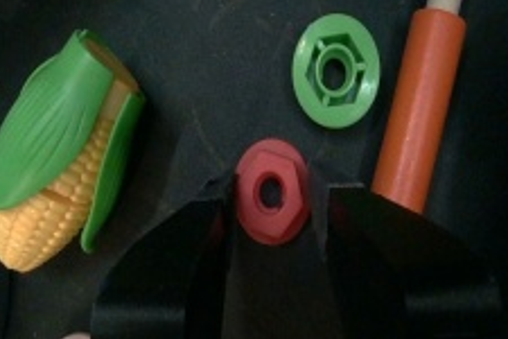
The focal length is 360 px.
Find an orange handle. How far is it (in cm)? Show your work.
Location: (427, 84)
Edges: (394, 102), (446, 115)
Span in pixels = sqrt((446 - 394)^2 + (115 - 102)^2) = 54 px
True span: about 1.9 cm
Depth = focal length * true span / span in pixels = 360 * 1.9 / 54 = 12.7 cm
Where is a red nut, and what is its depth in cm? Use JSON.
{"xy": [269, 188], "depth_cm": 14.5}
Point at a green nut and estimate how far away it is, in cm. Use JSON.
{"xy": [333, 66], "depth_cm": 14.3}
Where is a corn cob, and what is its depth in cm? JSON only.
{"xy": [55, 154], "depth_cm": 12.1}
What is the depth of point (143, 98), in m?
0.139
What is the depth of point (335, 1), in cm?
14.7
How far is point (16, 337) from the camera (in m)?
0.161
